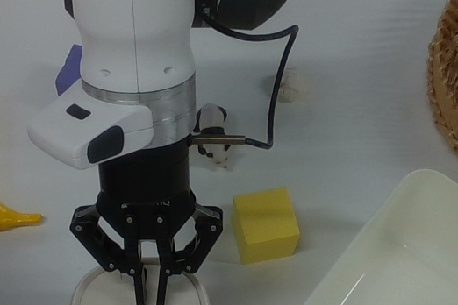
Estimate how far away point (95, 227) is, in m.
0.671
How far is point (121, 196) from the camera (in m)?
0.622
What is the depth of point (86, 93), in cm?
58.3
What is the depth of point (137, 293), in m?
0.706
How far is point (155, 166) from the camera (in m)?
0.605
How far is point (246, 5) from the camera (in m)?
0.621
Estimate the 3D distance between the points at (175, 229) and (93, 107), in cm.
14.4
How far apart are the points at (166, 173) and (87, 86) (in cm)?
9.1
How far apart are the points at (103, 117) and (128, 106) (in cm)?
2.0
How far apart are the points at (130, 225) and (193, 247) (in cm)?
6.0
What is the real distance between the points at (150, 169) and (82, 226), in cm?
9.7
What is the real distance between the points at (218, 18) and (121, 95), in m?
0.126
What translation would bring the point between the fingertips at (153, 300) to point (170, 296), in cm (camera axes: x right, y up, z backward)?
1.7, 0.5, 1.2
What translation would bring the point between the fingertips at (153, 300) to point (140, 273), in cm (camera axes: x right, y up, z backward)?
-1.0, 2.7, 1.7
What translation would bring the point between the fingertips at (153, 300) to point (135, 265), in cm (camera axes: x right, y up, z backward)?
-1.3, 3.4, 3.7
